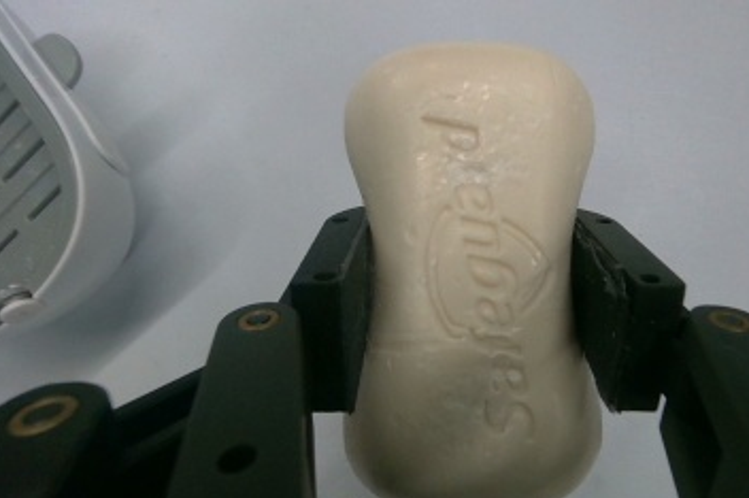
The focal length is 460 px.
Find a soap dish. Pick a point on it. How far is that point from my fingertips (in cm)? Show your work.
Where the fingertips would meet: at (458, 235), depth ≈ 10.8 cm
Soap dish: at (54, 213), depth ≈ 14.6 cm
Ahead = object depth - fingertip depth = 14.6 - 10.8 = 3.8 cm
Right of the fingertips ≈ -12.7 cm
Down from the fingertips ≈ -0.9 cm
Total distance = √(ahead² + right² + down²) = √(3.8² + (-12.7)² + (-0.9)²) = 13.3 cm
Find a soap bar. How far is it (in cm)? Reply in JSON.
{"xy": [473, 264], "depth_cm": 8.9}
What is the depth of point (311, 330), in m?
0.078
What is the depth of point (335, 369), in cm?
7.9
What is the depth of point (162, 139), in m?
0.190
